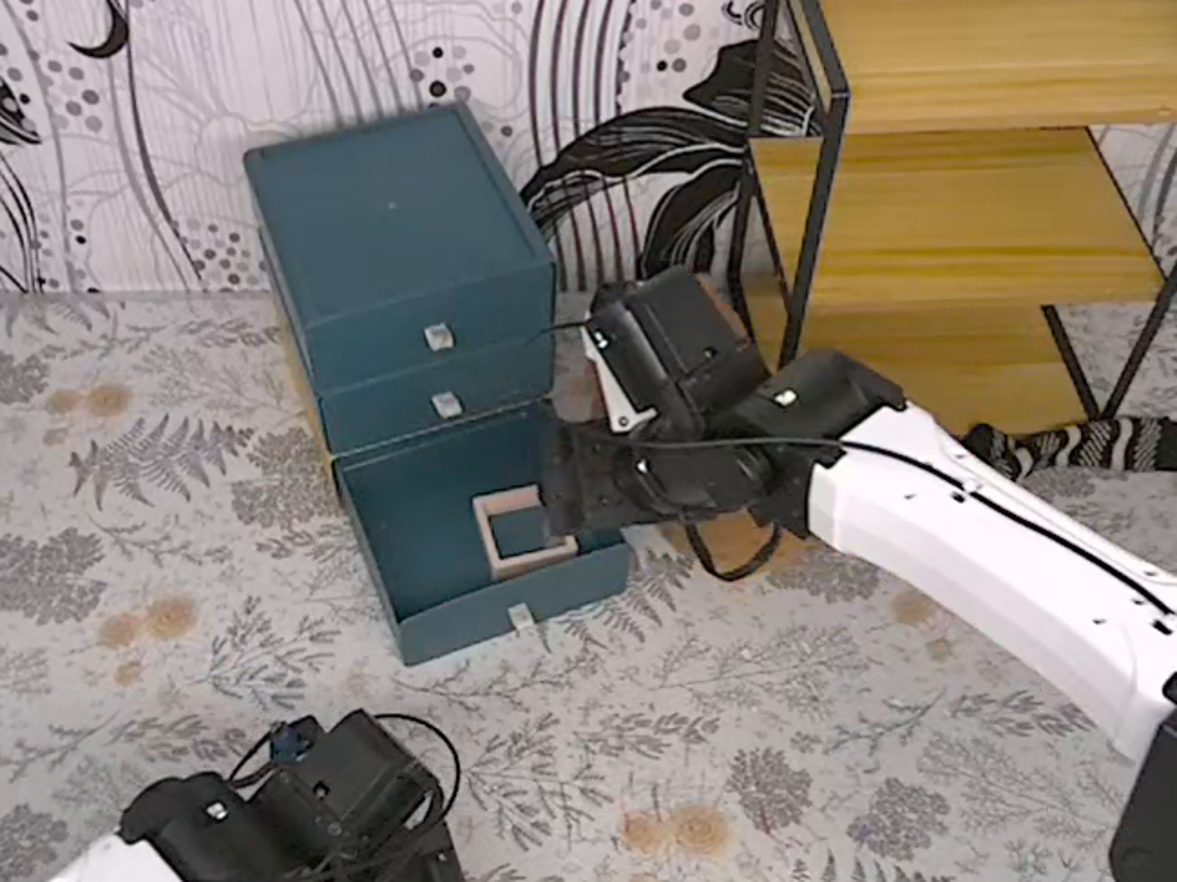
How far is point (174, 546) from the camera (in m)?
1.070
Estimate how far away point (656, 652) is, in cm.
100.6
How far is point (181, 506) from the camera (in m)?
1.092
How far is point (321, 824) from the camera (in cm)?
63.5
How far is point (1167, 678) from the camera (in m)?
0.496
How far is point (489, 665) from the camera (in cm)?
99.6
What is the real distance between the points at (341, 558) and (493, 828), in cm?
25.8
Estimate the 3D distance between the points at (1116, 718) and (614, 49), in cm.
72.5
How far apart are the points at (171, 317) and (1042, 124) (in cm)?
79.8
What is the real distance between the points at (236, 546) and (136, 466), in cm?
12.3
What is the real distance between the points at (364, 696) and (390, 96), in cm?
49.5
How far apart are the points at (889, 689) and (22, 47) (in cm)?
84.5
